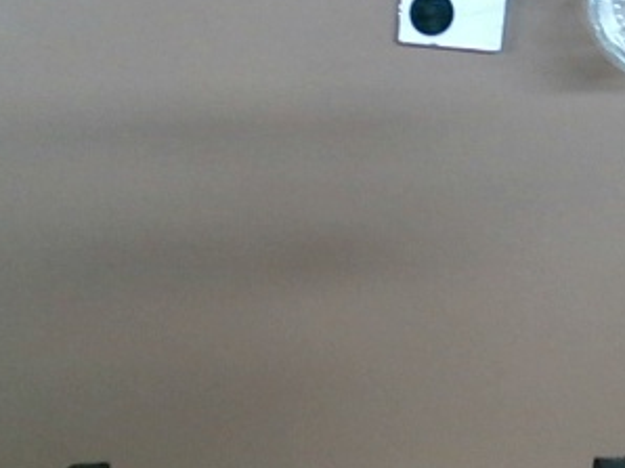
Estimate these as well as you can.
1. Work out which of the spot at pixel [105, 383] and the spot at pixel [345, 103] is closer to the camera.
spot at pixel [345, 103]
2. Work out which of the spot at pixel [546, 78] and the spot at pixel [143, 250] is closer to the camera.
spot at pixel [546, 78]
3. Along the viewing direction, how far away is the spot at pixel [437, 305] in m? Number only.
0.637
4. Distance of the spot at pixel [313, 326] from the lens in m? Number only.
0.660
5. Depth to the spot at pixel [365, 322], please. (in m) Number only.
0.651
